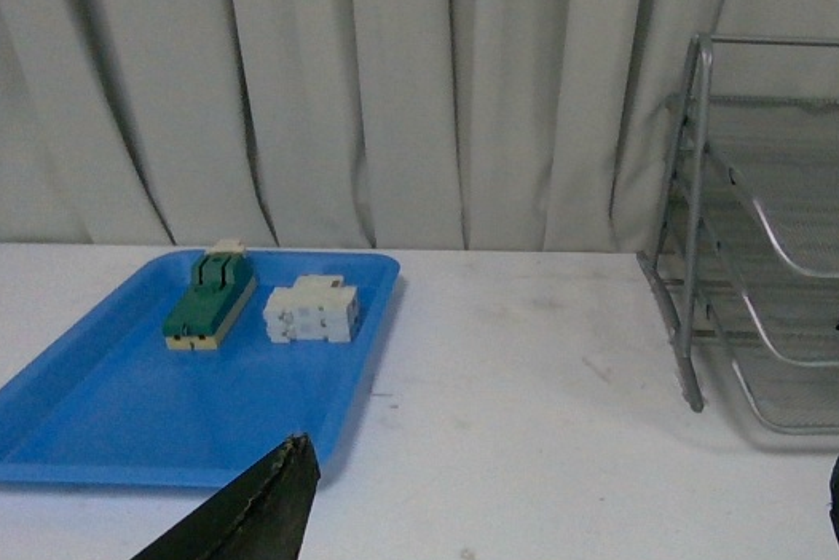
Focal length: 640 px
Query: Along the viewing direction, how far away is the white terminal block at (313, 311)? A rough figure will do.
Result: 58 centimetres
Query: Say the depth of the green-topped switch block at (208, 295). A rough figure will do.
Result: 60 centimetres
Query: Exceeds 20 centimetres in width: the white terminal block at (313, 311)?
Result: No
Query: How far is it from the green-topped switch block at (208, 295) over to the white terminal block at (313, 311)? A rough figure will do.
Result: 11 centimetres
